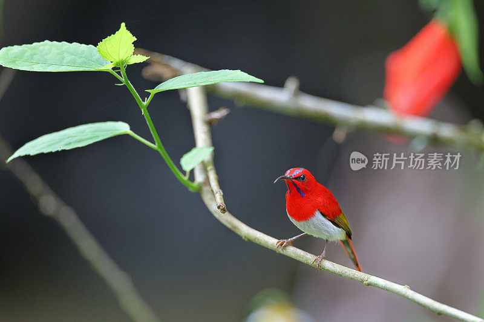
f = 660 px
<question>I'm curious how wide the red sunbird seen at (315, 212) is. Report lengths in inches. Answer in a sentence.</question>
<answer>Measured across, the red sunbird seen at (315, 212) comes to 1.8 inches.</answer>
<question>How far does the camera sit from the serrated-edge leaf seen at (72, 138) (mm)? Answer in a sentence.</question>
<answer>Looking through the camera, the serrated-edge leaf seen at (72, 138) is about 445 millimeters away.</answer>
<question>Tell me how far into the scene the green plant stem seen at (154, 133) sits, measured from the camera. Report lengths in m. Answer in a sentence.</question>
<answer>From the viewpoint of this photo, the green plant stem seen at (154, 133) is 0.439 meters away.</answer>
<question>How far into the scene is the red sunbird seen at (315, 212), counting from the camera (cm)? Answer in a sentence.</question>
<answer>From where the picture was taken, the red sunbird seen at (315, 212) is about 40.1 centimeters away.</answer>
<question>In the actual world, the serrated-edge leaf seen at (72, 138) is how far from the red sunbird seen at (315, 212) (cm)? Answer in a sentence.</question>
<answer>Measured point to point, the serrated-edge leaf seen at (72, 138) and the red sunbird seen at (315, 212) are 17.0 centimeters apart.</answer>
